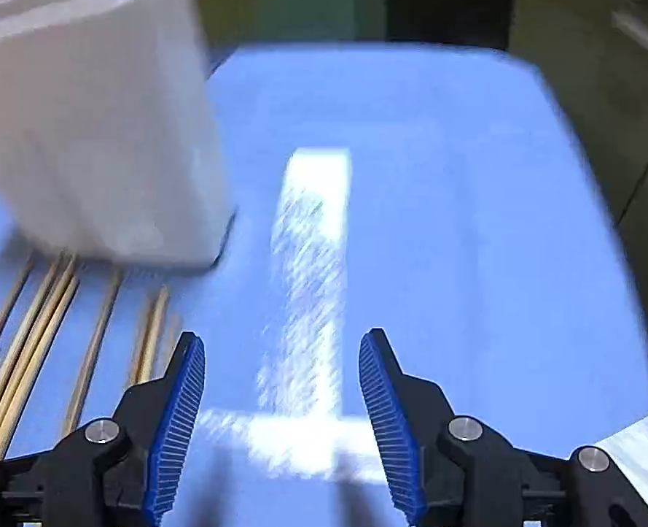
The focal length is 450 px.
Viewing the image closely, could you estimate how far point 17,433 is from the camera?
0.184m

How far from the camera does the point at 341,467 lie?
0.180 m

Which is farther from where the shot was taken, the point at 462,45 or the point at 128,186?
the point at 462,45

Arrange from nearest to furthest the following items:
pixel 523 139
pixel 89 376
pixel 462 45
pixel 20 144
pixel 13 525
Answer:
pixel 13 525 → pixel 20 144 → pixel 89 376 → pixel 523 139 → pixel 462 45

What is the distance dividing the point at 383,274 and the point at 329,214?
0.169 feet

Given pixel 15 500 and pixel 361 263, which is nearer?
pixel 15 500

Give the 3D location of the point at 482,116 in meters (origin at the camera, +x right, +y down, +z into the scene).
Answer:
(0.124, -0.110, 0.318)

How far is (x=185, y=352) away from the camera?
0.352 feet

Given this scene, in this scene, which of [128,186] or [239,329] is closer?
[128,186]

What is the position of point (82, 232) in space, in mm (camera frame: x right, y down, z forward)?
(-137, -17, 230)

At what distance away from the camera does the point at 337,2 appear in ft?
4.845

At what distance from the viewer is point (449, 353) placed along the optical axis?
0.210m

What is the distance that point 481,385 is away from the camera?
19.9 centimetres

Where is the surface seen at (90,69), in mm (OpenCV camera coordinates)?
(-84, -70, 137)

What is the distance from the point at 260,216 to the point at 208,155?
0.210 feet

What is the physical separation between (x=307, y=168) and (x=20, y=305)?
0.207 metres

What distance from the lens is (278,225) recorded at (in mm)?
262

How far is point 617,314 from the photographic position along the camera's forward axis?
0.705ft

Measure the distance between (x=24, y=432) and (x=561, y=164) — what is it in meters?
0.376

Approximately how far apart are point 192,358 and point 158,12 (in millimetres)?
118

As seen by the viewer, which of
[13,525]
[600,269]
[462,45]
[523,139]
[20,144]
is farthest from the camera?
[462,45]

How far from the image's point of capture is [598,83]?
578 mm

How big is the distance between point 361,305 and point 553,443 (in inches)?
4.72
